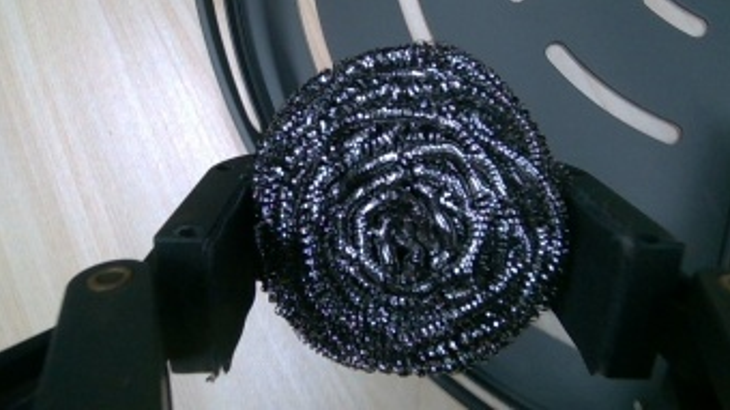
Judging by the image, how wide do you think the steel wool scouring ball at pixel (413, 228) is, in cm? A grasp on the steel wool scouring ball at pixel (413, 228) requires a jaw opening of about 4 centimetres.
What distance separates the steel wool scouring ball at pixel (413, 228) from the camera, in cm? Looking through the camera, the steel wool scouring ball at pixel (413, 228) is about 6 centimetres away.
